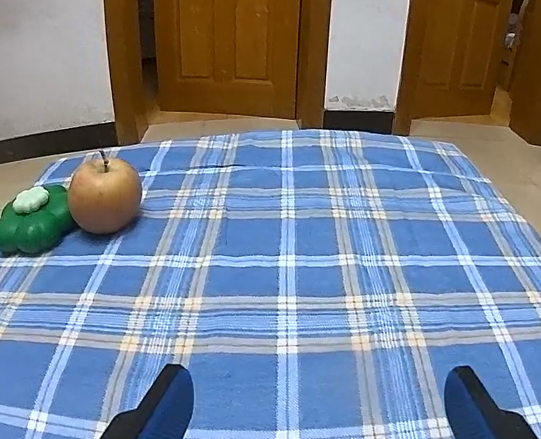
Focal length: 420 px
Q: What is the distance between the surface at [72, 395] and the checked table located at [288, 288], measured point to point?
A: 16.6 cm
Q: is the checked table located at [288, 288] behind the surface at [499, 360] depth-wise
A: Yes
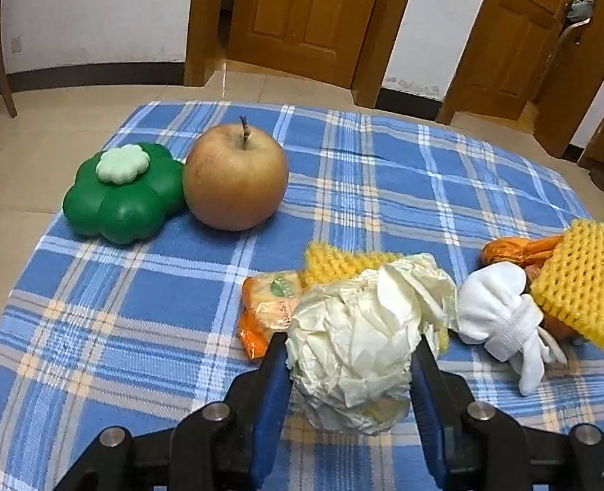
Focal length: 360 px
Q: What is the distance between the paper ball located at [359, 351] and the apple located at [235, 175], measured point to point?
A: 13.7 cm
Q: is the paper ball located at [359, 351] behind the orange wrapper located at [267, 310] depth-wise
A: No
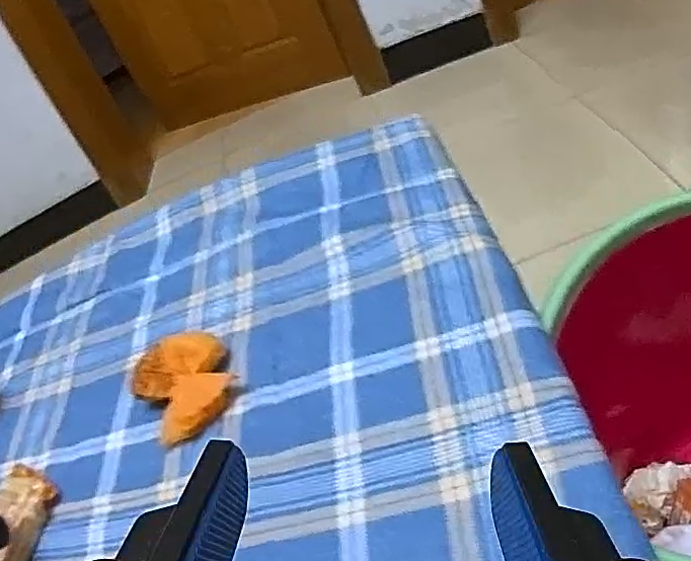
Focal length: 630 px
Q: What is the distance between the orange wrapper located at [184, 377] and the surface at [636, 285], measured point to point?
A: 28.0 cm
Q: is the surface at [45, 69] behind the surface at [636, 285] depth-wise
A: Yes
